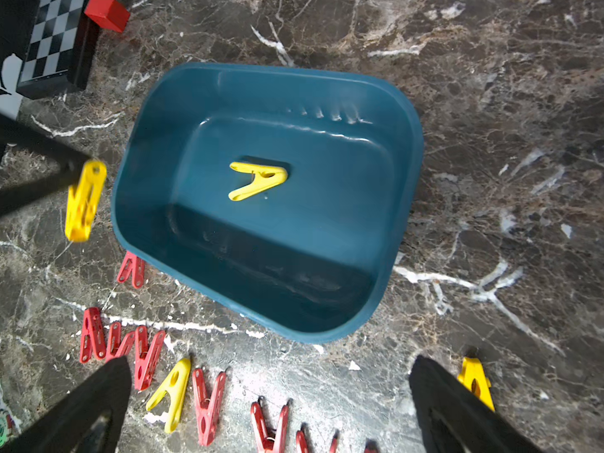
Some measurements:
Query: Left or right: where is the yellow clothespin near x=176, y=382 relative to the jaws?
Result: left
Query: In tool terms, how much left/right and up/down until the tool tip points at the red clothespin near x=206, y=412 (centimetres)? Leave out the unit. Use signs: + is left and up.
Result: (5.5, -17.0)
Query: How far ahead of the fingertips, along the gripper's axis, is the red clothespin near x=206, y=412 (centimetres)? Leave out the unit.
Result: 8.3
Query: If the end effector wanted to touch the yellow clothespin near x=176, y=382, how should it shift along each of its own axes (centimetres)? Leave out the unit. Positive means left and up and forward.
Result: (8.9, -17.0, 10.8)
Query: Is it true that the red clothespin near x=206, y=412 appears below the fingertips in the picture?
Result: yes
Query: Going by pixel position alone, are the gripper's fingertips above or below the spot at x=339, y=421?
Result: above
